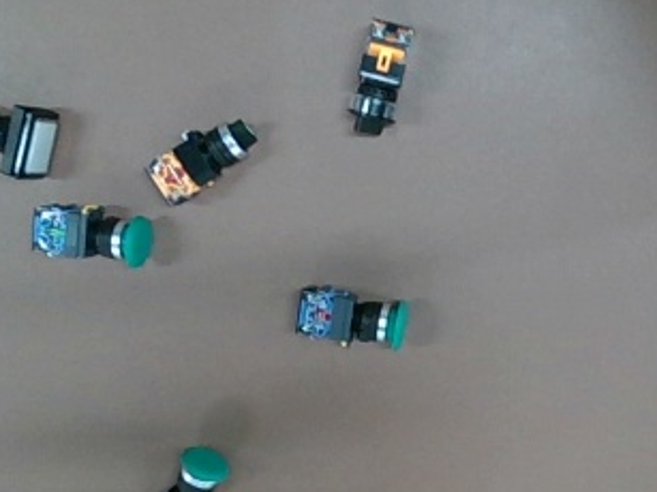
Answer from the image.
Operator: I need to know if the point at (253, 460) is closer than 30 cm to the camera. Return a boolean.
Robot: False
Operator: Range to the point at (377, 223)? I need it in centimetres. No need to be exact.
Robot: ~62 cm
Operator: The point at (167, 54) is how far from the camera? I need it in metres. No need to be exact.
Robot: ~0.62 m
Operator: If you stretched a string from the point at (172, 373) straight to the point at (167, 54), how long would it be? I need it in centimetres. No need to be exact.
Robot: ~24 cm
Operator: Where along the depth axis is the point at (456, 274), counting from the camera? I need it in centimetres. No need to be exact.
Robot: ~62 cm
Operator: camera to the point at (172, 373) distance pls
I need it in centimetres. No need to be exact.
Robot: ~66 cm
